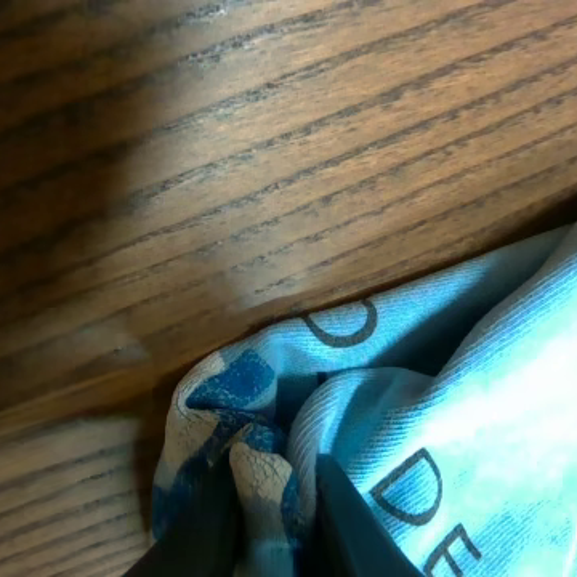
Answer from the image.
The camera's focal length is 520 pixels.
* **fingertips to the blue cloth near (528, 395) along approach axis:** 1.7cm.
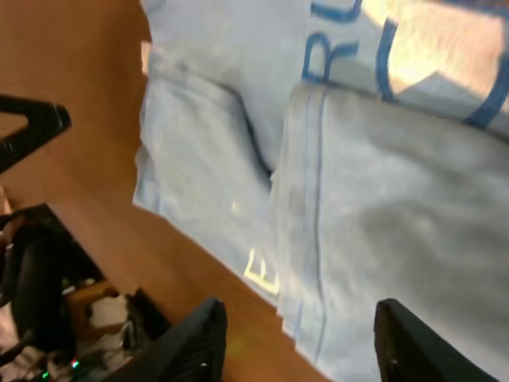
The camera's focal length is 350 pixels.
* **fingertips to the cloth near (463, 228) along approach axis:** 4.6cm.
